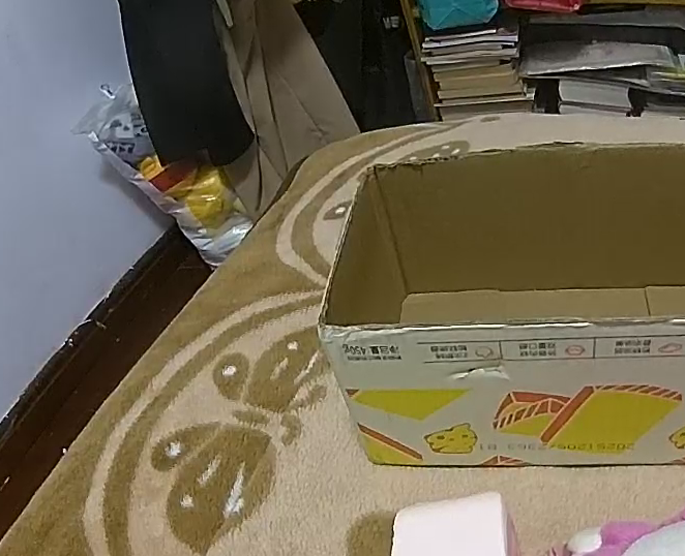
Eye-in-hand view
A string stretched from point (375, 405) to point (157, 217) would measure 122.7 cm.
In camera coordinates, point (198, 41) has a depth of 110.3 cm.
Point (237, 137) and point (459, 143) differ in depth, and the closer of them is point (459, 143).
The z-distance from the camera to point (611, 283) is 40.2 cm.
